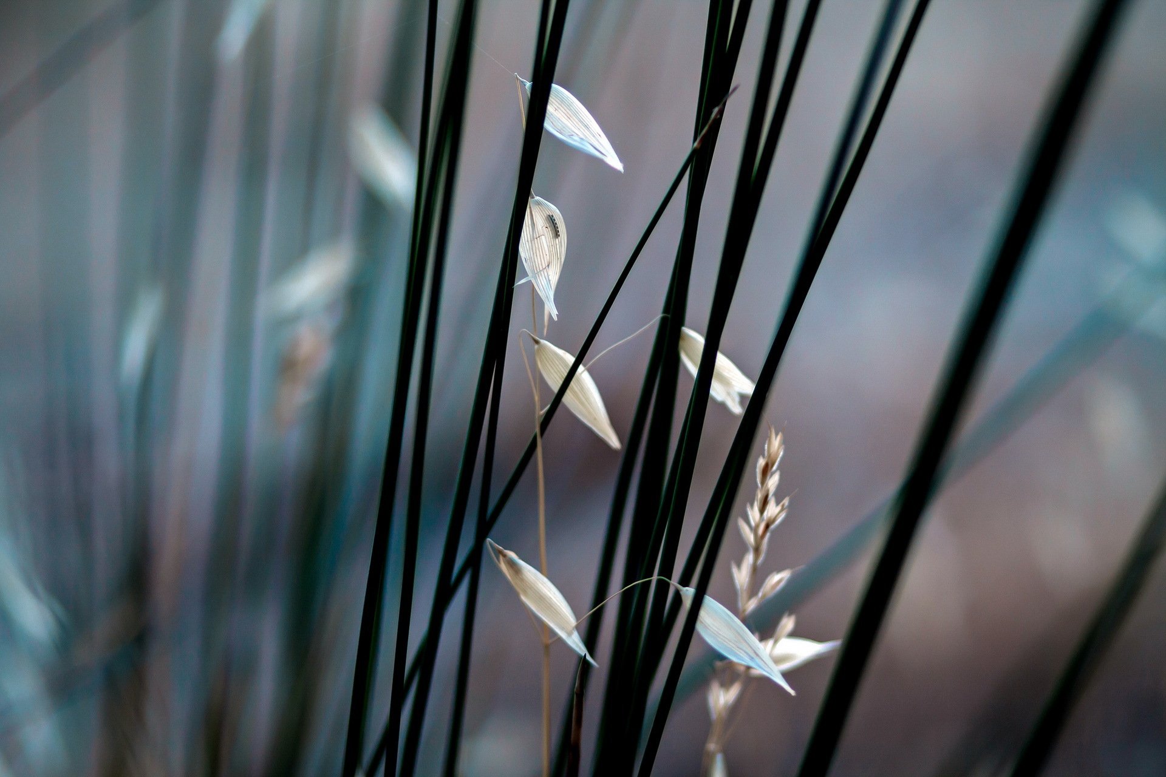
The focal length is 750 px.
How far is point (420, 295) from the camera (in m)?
0.091
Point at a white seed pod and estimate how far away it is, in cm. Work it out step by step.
Pixel: (540, 598)
Endpoints: (490, 539), (597, 665)
Span in the image = √((597 - 490)² + (665 - 539)²) = 165 px
Physical span ≈ 2.2 cm
Depth = focal length · physical span / span in the image = 750 · 2.2 / 165 = 10.0 cm
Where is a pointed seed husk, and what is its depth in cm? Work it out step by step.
Pixel: (543, 249)
Endpoints: (540, 197), (552, 317)
Span in the image = √((552 - 540)² + (317 - 197)²) = 121 px
Physical span ≈ 1.6 cm
Depth = focal length · physical span / span in the image = 750 · 1.6 / 121 = 9.9 cm
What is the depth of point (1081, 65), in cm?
5.6
